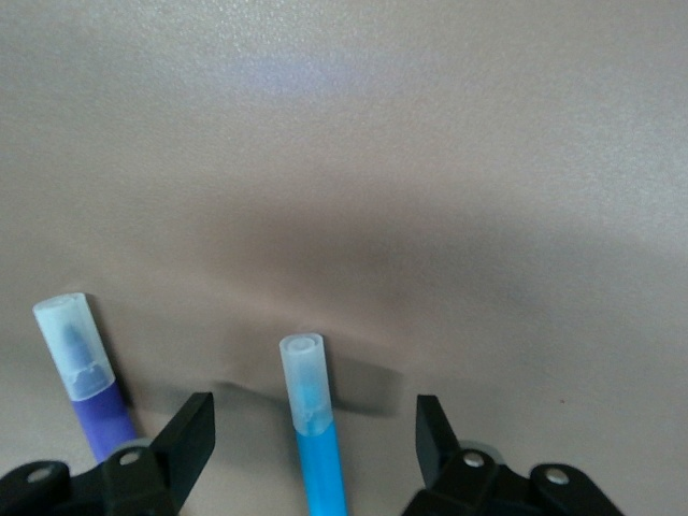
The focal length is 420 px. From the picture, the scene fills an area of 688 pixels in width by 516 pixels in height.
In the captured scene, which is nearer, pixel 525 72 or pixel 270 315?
pixel 525 72

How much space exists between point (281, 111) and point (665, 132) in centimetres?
12.5

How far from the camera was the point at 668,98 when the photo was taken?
13.1cm

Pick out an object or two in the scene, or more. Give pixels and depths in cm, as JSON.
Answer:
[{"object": "blue marker", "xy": [313, 425], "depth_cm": 15.3}, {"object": "purple marker", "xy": [89, 371], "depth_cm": 14.6}]

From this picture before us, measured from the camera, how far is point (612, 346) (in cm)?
15.8

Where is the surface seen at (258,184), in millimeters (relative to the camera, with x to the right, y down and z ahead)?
(-29, -25, 137)

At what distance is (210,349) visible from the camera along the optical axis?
155mm

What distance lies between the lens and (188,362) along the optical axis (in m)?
0.156

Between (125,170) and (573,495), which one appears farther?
(125,170)

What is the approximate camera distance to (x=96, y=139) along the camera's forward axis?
0.131 m

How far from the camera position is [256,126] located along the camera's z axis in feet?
0.431

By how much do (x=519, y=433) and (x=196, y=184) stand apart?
0.157m

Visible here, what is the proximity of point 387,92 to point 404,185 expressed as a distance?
2.9cm

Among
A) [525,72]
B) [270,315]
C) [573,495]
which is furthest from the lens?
[270,315]

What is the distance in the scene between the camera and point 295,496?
6.97 inches

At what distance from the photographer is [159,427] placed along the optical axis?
16.5cm

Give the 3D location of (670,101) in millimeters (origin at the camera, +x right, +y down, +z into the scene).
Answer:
(103, -51, 132)

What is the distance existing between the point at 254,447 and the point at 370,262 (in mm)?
91
